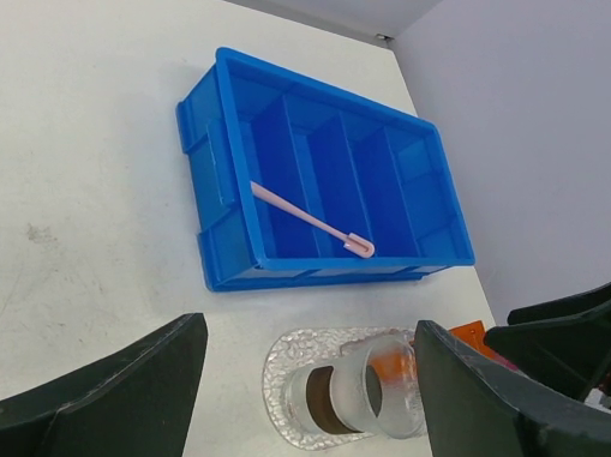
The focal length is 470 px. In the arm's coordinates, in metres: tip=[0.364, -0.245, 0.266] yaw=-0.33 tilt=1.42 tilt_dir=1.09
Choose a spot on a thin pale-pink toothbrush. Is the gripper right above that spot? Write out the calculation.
Thin pale-pink toothbrush: pixel (309, 220)
Where the gripper would land: (64, 420)
Error right in the image ≈ 0.148 m
Error up in the image ≈ 0.194 m
Image right, in the arm's axes = (cos(yaw), sin(yaw)) = (cos(-0.33), sin(-0.33)) = (0.946, -0.324)
Image up, in the arm's axes = (-sin(yaw), cos(yaw)) = (0.324, 0.946)
Move = error right * image right + error up * image up = 0.148 * (0.946, -0.324) + 0.194 * (0.324, 0.946) = (0.203, 0.136) m
New position = tip + move = (0.364, -0.245) + (0.203, 0.136) = (0.567, -0.109) m
Distance to move = sqrt(0.203^2 + 0.136^2) = 0.244 m
Lined up (within 0.02 m)? 0.244 >= 0.02, so no
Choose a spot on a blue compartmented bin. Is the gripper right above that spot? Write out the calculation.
Blue compartmented bin: pixel (213, 114)
Where the gripper would land: (64, 420)
Error right in the image ≈ 0.037 m
Error up in the image ≈ 0.252 m
Image right, in the arm's axes = (cos(yaw), sin(yaw)) = (cos(-0.33), sin(-0.33)) = (0.946, -0.324)
Image up, in the arm's axes = (-sin(yaw), cos(yaw)) = (0.324, 0.946)
Move = error right * image right + error up * image up = 0.037 * (0.946, -0.324) + 0.252 * (0.324, 0.946) = (0.117, 0.226) m
New position = tip + move = (0.364, -0.245) + (0.117, 0.226) = (0.481, -0.019) m
Distance to move = sqrt(0.117^2 + 0.226^2) = 0.254 m
Lined up (within 0.02 m)? 0.254 >= 0.02, so no
